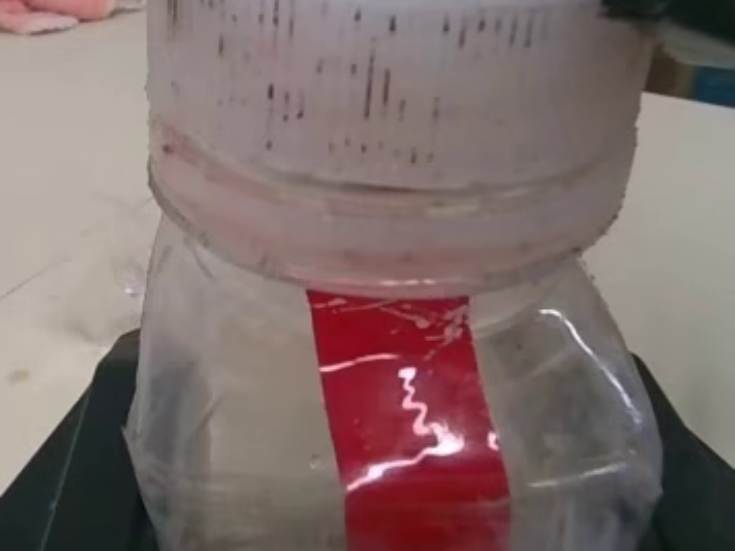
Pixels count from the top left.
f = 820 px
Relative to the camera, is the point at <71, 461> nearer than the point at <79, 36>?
yes
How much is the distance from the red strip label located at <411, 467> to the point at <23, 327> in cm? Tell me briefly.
Somewhere around 28.4 centimeters.
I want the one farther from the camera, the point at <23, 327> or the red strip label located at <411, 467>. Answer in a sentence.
That's the point at <23, 327>.
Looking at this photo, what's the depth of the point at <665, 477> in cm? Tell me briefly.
Estimated at 6.7 centimeters.
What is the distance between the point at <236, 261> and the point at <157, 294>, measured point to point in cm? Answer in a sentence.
They're about 1.0 centimeters apart.
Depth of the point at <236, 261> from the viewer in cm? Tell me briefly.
Looks like 6.0 centimeters.
